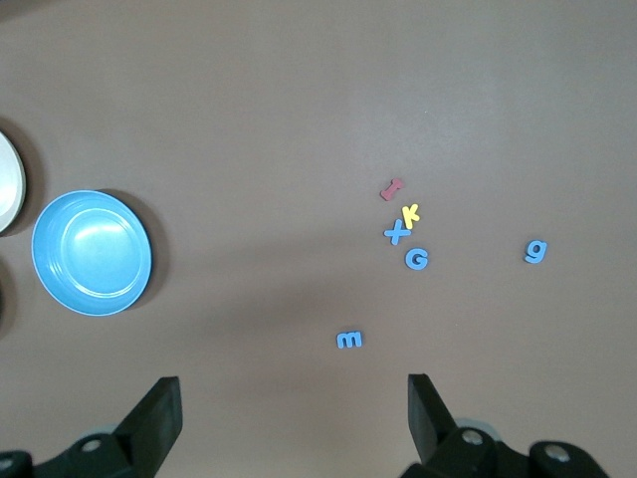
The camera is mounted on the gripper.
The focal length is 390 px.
Query: Would a ruler show the blue plate @ (90, 244) as wider than 36 cm?
Result: no
Query: how far away is the small blue letter @ (535, 249) from the blue plate @ (90, 244)
Result: about 68 cm
Query: What depth does the camera see the small blue letter @ (535, 249) at?
Result: about 54 cm
